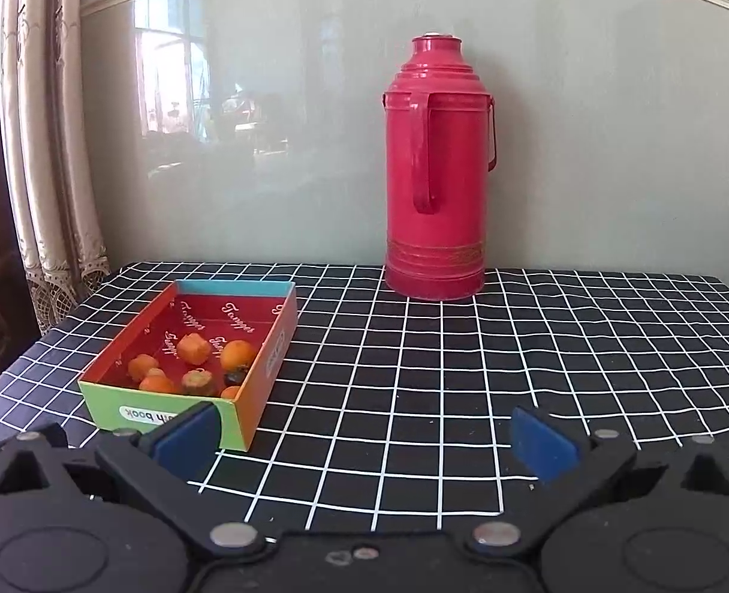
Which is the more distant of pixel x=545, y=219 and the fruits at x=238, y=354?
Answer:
pixel x=545, y=219
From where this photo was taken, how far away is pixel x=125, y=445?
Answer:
0.078 m
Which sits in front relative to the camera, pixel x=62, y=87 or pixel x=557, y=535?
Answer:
pixel x=557, y=535
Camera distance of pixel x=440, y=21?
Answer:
0.587 m
